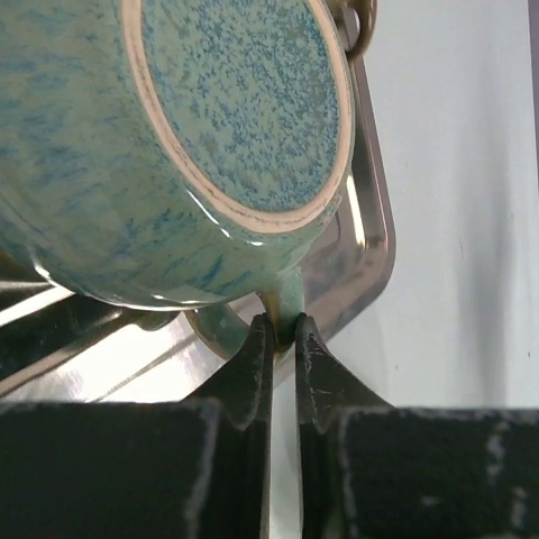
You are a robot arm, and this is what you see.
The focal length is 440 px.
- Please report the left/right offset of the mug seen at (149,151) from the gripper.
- Left 1.0 inches.
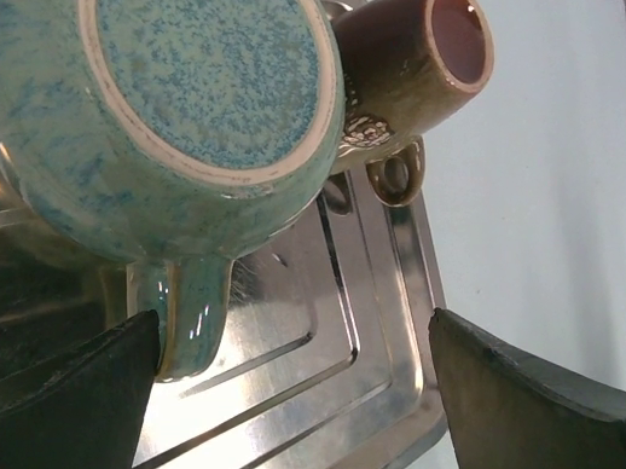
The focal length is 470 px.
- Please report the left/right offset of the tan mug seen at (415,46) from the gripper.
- Right 1.7 inches.
